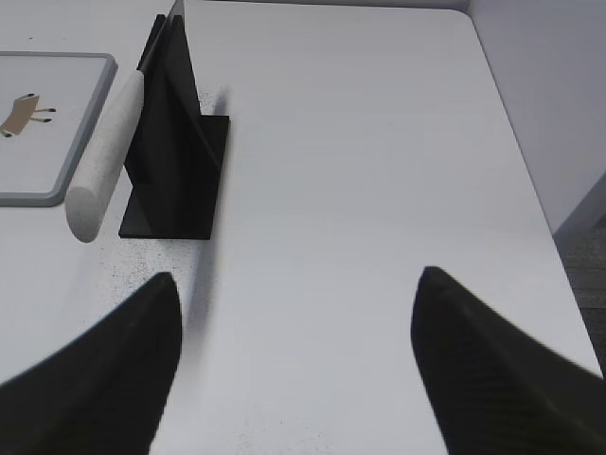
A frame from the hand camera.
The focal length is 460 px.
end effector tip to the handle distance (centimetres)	17.9
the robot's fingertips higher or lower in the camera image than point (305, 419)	higher
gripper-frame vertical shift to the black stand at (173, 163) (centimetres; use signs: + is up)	-5.2
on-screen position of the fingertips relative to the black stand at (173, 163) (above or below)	below
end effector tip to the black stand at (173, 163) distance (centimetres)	29.4
